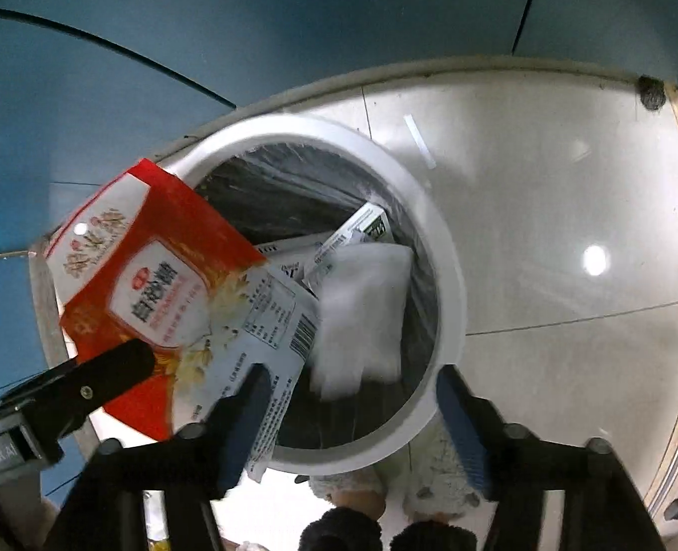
Tell me how far into the scene pixel column 468, row 403 sits, measured from the camera. No need to be exact. Write numbers in words. Answer: eighty-five millimetres
Which one is closer up, pixel column 239, row 504 or pixel column 115, row 168? Answer: pixel column 115, row 168
between pixel column 235, row 36 and pixel column 335, row 43 which is further from camera Answer: pixel column 335, row 43
Compared with pixel column 294, row 442, is pixel column 364, row 133 farther from the camera? (yes/no) Answer: yes
Q: distance between pixel column 235, row 36 and pixel column 239, row 504? No need to be exact. Write numbers in words. Answer: eight hundred sixty-four millimetres
In three-dimensional space, how far apart are pixel column 364, row 133 and pixel column 294, row 442? No need to be exact. Write numbers in words. Answer: three hundred ninety-one millimetres
